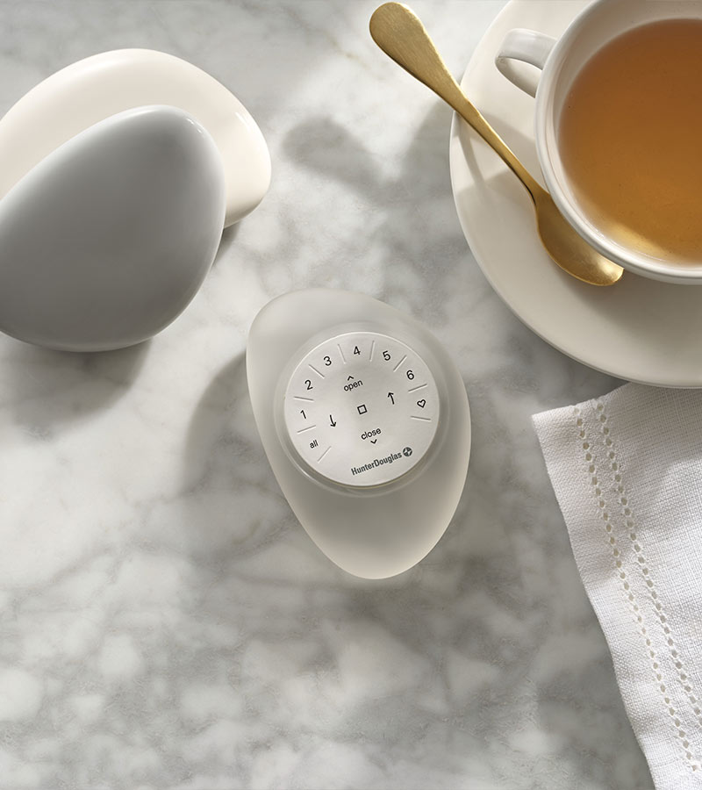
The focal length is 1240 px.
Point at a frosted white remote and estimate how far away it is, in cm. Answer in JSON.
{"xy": [360, 426], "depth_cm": 43.8}
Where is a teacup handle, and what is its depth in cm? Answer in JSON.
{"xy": [526, 53], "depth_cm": 41.5}
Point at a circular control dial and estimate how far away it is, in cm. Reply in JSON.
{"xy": [361, 409], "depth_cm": 44.0}
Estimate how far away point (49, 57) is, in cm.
48.7
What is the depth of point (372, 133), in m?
0.488
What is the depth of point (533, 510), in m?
0.479
